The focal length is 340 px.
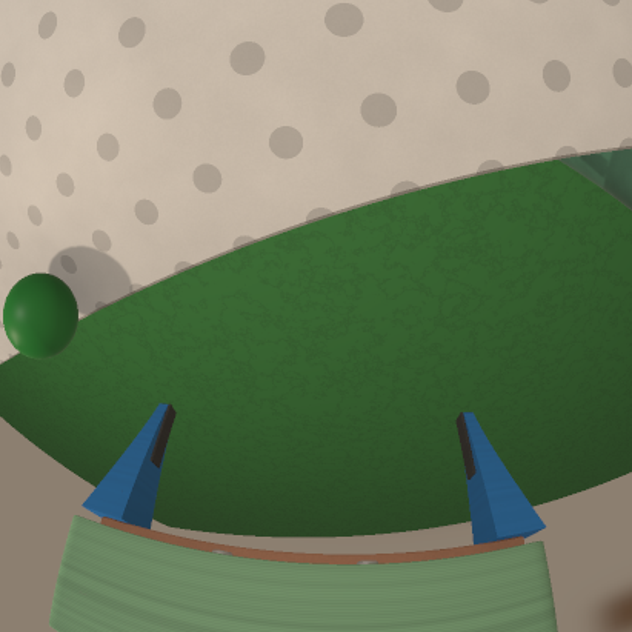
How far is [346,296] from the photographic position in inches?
48.70

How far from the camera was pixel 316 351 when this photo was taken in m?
1.44

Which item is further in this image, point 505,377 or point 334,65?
point 505,377

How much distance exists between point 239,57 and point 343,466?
2406 mm

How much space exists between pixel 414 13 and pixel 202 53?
6.5cm

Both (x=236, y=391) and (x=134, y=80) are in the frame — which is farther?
(x=236, y=391)

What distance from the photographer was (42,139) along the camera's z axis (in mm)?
97

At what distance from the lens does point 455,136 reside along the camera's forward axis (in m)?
0.09

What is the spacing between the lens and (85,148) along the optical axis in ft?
0.33

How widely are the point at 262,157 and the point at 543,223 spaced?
46.53 inches

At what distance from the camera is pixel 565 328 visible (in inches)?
48.55

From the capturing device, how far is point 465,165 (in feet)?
0.32

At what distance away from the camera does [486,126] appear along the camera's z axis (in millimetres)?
88

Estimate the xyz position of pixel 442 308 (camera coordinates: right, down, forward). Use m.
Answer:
(0.476, -0.030, 1.232)

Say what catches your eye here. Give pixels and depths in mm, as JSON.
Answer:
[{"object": "ball", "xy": [40, 316], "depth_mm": 119}]

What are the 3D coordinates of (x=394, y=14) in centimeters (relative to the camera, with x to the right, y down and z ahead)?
(2.0, -8.6, 6.9)

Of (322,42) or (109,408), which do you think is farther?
(109,408)

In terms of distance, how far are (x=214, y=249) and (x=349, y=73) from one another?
0.08 metres
